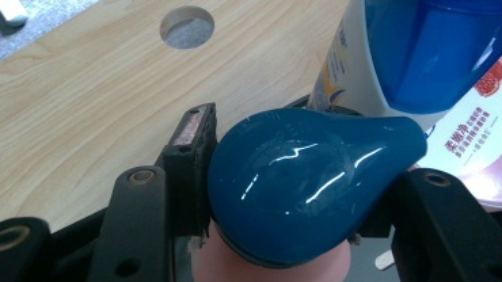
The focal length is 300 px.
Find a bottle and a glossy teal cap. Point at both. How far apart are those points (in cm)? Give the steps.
Bottle: pixel (438, 12), depth ≈ 6.6 cm
Glossy teal cap: pixel (307, 163), depth ≈ 7.4 cm
Difference across the image ≈ 4.5 cm
Depth difference = 7.4 - 6.6 = 0.8 cm
Straight-line distance = √(difference across the image² + depth difference²) = √(4.5² + 0.8²) = 4.6 cm
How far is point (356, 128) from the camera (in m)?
0.079
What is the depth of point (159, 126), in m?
0.230
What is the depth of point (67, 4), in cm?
108.9
